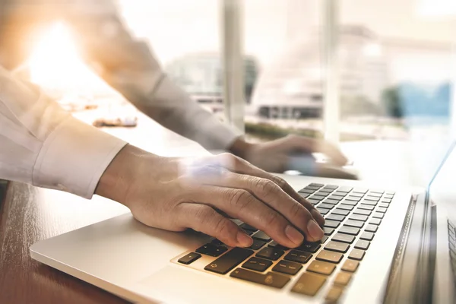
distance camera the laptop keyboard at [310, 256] 17.3 inches
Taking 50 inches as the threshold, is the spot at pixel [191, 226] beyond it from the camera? no
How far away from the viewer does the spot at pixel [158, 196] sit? 20.6 inches
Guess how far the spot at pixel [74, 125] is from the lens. 23.5 inches
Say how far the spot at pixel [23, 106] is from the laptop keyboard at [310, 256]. 13.7 inches
